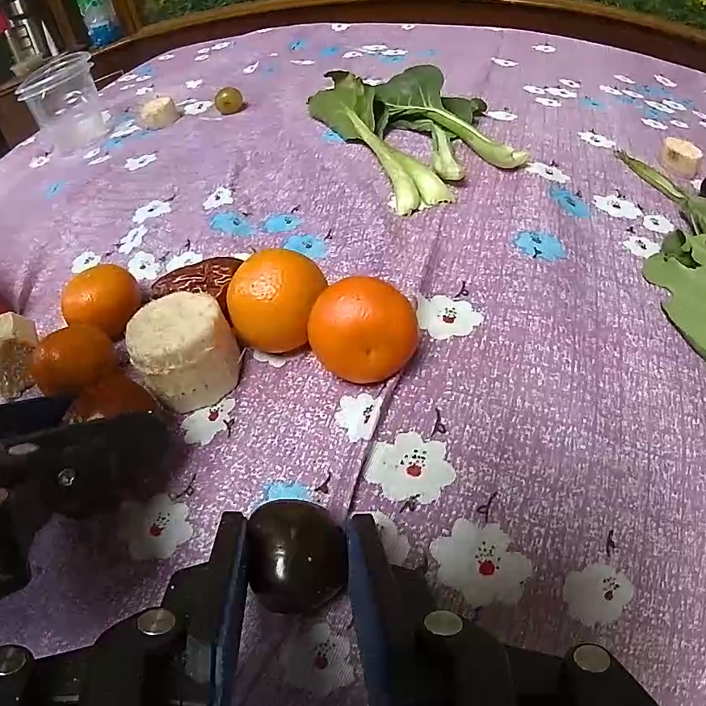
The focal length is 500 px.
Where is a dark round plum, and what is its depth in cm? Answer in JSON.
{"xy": [296, 555], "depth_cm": 11.2}
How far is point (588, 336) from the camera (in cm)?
15.6
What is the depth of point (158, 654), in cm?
7.2
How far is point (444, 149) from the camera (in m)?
0.237
